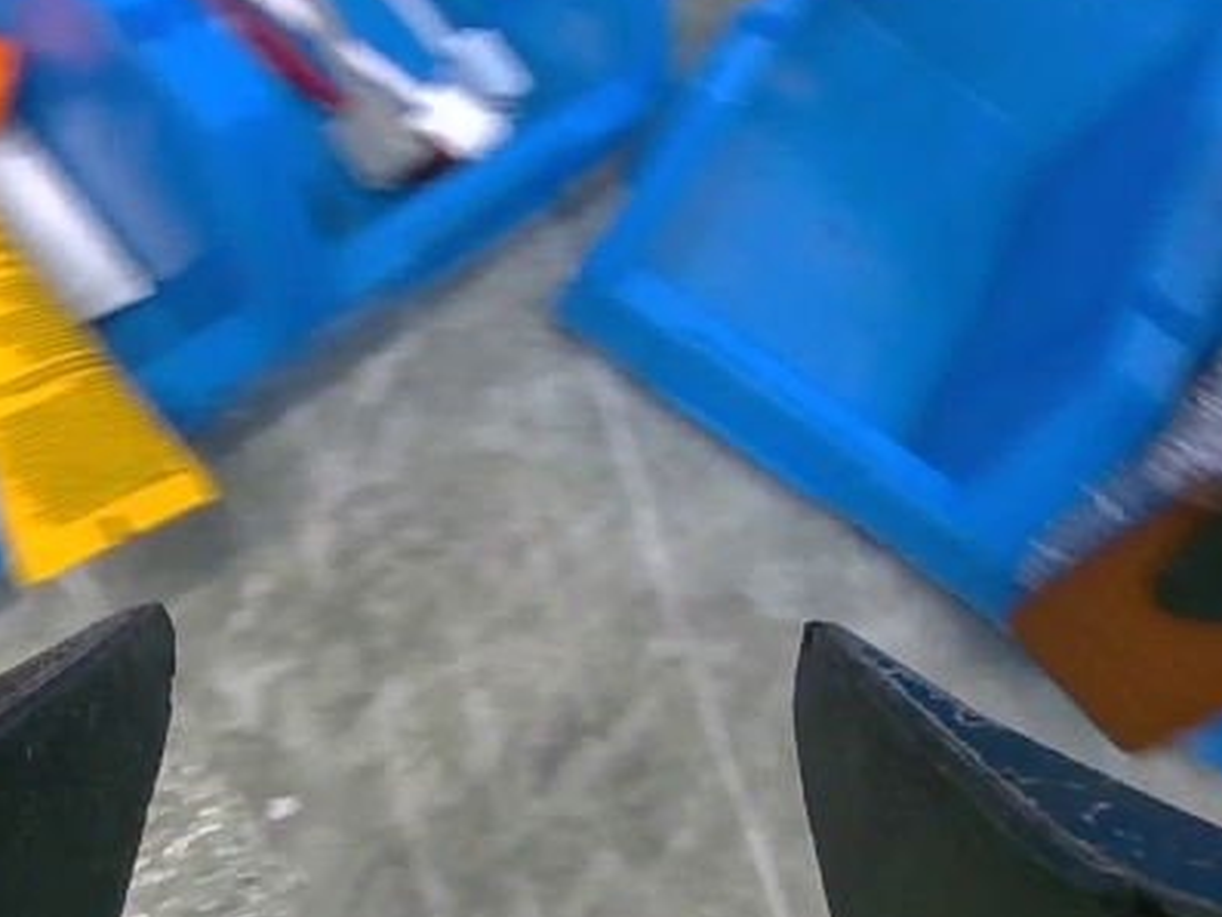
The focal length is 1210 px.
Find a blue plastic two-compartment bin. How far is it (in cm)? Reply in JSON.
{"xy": [1029, 124], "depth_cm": 50.6}
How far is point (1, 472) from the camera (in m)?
0.28
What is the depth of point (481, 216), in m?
0.37
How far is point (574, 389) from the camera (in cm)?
41.7
